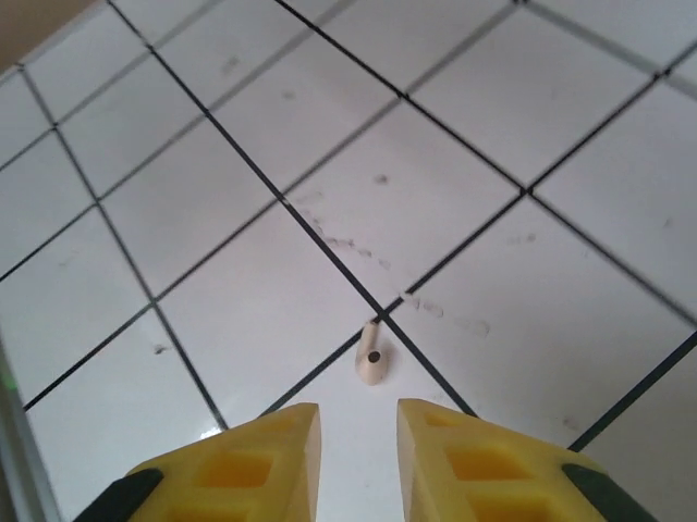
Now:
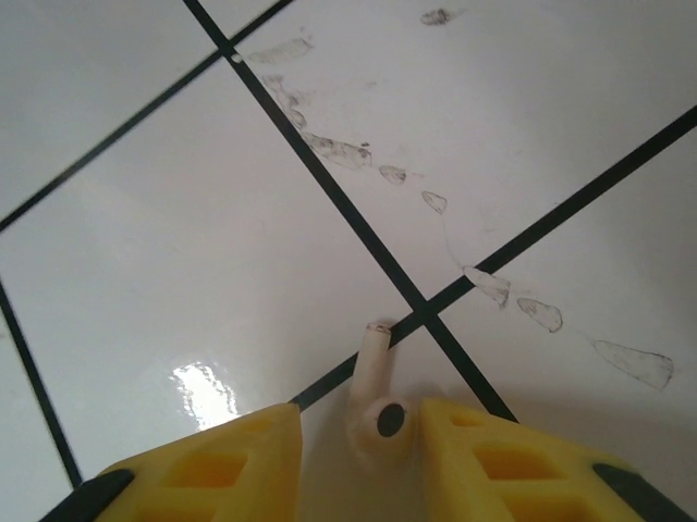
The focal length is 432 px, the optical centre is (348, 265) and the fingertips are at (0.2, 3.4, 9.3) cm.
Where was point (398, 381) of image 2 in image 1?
[374, 344]
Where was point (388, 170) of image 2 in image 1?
[362, 251]
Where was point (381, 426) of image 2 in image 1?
[370, 358]
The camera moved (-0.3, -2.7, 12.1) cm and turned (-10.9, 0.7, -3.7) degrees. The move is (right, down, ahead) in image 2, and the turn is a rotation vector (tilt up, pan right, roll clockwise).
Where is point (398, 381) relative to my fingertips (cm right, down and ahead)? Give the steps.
Same point in image 1: (374, 344)
Lens distortion: small
With the camera's turn undone = (374, 344) rotated by (10.9, -0.7, 3.7) degrees = (366, 262)
Disparity in y = 262 - 381 = -119 px
Pixels from centre = 262 - 265 = -3 px
Depth = (focal length · move down - pixels from centre · move ahead) / disparity = (432 · (-2.7) - (-3) · 12.1) / (-119) = (-1166.4 - (-36.3)) / (-119) = -1130.1 / (-119) = 9.5 cm
Right of the camera = (x - centre x) · depth / focal length = (398 - 348) · 9.5 / 432 = 1.1 cm
Down from the camera = (y - centre y) · depth / focal length = (381 - 265) · 9.5 / 432 = 2.6 cm
From the fingertips = (right, down, depth) - fingertips = (1.1, 2.6, 9.5) - (0.2, 3.4, 9.3) = (0.9, -0.8, 0.2) cm
Between the fingers? maybe
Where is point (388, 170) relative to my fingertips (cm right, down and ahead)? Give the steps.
Same point in image 1: (362, 251)
Lens distortion: small
With the camera's turn undone = (362, 251) rotated by (10.9, -0.7, 3.7) degrees = (361, 168)
Disparity in x = 361 - 388 = -27 px
Pixels from centre = 361 - 348 = 13 px
Depth = (focal length · move right - pixels from centre · move ahead) / disparity = (432 · (-0.3) - 13 · 12.1) / (-27) = (-129.6 - 157.3) / (-27) = -286.9 / (-27) = 10.6 cm
Right of the camera = (x - centre x) · depth / focal length = (388 - 348) · 10.6 / 432 = 1.0 cm
Down from the camera = (y - centre y) · depth / focal length = (170 - 265) · 10.6 / 432 = -2.3 cm
From the fingertips = (right, down, depth) - fingertips = (1.0, -2.3, 10.6) - (0.2, 3.4, 9.3) = (0.8, -5.7, 1.3) cm
Between the fingers? no
